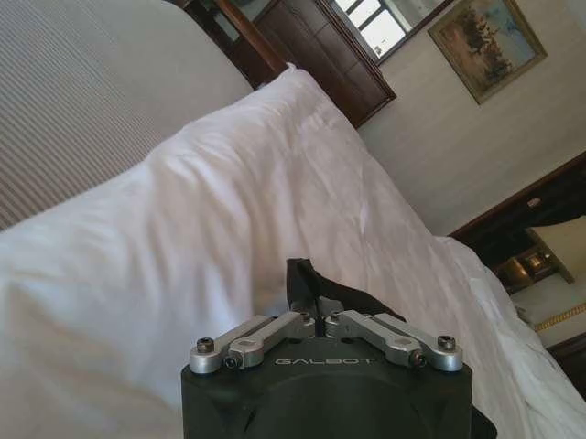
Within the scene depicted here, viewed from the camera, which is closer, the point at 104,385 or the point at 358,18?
the point at 104,385

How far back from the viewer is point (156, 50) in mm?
894

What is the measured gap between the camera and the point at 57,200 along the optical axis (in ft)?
1.40

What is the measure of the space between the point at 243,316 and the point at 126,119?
19.92 inches

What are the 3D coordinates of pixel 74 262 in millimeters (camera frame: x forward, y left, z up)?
(214, 131, -22)

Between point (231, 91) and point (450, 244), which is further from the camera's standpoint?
point (450, 244)

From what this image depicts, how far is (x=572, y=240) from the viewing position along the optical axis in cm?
221.7

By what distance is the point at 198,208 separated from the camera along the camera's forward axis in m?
0.32

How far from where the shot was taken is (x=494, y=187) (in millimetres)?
3466

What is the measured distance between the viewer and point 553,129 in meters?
3.18

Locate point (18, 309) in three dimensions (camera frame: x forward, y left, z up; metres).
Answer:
(0.175, 0.134, -0.042)

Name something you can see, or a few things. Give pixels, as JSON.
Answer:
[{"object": "black T-shirt", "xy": [308, 279]}]

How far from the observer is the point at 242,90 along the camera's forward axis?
1.28m

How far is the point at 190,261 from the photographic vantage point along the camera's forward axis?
0.890ft

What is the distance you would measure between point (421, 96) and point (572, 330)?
214.1cm

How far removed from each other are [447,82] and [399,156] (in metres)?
0.75

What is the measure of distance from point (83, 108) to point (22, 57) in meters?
0.10

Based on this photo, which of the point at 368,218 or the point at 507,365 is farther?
the point at 507,365
